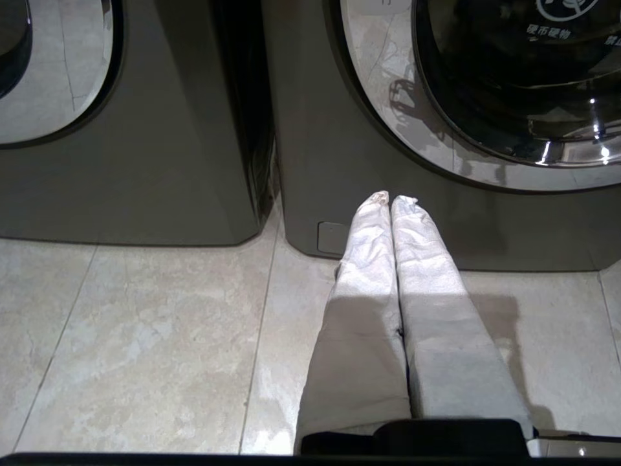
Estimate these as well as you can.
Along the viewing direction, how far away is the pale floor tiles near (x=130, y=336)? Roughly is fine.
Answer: Looks like 77 cm.
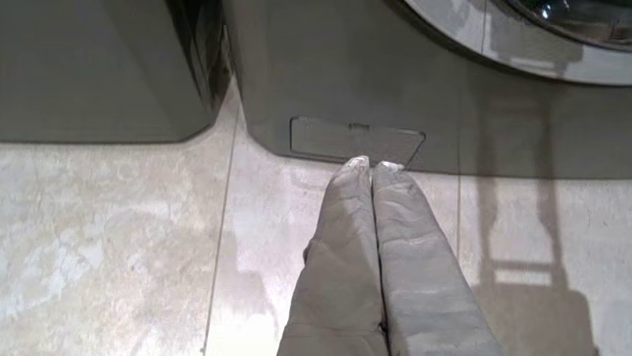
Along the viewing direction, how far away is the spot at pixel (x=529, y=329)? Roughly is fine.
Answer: Looks like 69 cm.
